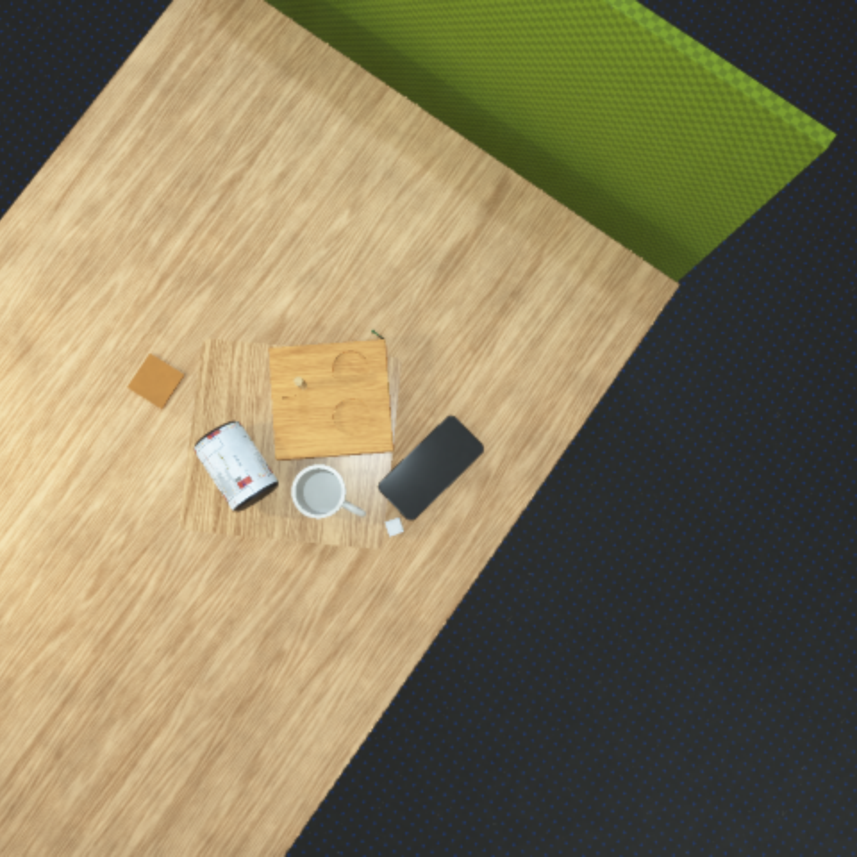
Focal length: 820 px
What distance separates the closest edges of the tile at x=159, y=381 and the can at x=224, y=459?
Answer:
9cm
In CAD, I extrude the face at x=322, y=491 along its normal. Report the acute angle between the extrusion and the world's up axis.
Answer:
0°
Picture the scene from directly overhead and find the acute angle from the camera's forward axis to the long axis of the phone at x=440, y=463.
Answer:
43°
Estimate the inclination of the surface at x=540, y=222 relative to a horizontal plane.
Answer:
0°
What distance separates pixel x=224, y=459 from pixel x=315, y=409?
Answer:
14cm
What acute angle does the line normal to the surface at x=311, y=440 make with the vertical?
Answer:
0°
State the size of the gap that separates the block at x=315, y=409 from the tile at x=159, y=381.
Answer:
13cm
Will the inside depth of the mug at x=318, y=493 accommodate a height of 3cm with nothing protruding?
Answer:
yes
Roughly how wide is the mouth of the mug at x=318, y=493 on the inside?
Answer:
6cm
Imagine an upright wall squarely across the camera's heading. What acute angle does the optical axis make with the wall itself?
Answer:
6°
